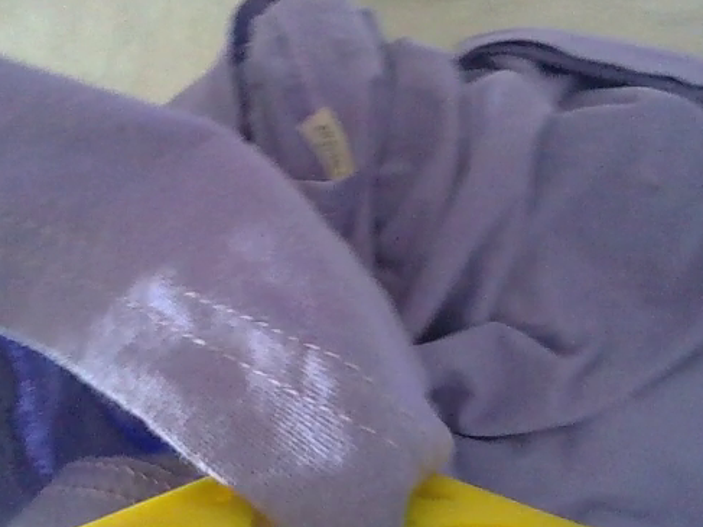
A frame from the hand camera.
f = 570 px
Am I right that the surface at column 638, row 48 is closer to the camera than the surface at column 111, row 81, or not? Reply YES or NO. -> YES
Give an estimate of the distance between the surface at column 516, row 198 and the surface at column 280, row 10. (in cm) -> approximately 14.1 centimeters
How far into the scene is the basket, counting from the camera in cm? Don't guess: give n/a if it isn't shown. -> n/a
I'd like to know the distance between the small label at column 328, row 143 and the surface at column 570, row 406. (in cm)
Don't guess: give n/a if it isn't shown. -> approximately 15.2 centimeters
